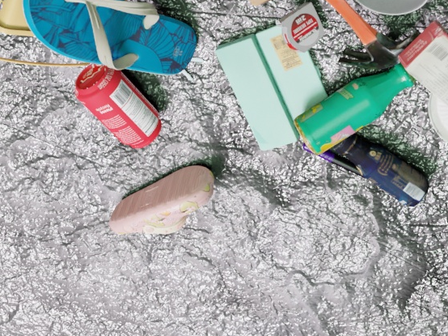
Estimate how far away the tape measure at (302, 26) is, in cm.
109.5
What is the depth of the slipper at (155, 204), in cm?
121.4
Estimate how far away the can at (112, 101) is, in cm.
113.5
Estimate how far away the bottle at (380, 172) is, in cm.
115.8
